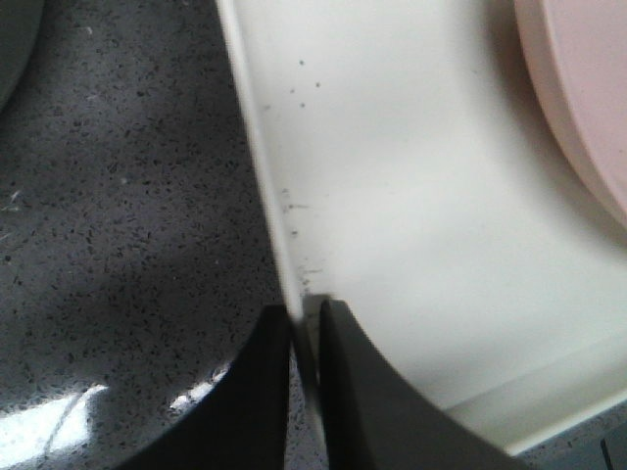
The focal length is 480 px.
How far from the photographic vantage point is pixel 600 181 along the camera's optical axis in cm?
13.7

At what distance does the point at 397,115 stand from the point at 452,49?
26 mm

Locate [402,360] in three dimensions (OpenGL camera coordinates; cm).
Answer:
(2.8, -4.1, -13.6)

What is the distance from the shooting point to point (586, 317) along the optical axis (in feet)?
0.507

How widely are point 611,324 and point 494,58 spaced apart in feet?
0.308

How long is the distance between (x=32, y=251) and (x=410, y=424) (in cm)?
19.6

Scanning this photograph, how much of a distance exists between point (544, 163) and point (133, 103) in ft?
0.570

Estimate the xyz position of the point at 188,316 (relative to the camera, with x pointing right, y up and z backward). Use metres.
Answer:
(-0.052, -0.047, -0.225)

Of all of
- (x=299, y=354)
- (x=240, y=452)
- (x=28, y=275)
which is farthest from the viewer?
(x=28, y=275)

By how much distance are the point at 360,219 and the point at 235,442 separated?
0.077 meters

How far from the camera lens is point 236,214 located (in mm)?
236

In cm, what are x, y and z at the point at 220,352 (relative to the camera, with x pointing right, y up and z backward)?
(-3.8, -6.4, -22.7)

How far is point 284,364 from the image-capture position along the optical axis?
0.294ft

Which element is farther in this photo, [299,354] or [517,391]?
[517,391]

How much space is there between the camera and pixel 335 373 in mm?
86

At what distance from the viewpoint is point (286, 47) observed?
0.125 meters

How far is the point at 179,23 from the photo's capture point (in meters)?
0.234

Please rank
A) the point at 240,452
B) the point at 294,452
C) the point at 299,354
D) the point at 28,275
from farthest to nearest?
the point at 294,452
the point at 28,275
the point at 299,354
the point at 240,452

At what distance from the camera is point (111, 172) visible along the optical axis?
0.729ft

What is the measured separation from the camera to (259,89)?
0.123 metres

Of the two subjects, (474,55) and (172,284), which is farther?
(172,284)

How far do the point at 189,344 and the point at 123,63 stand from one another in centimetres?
13.4
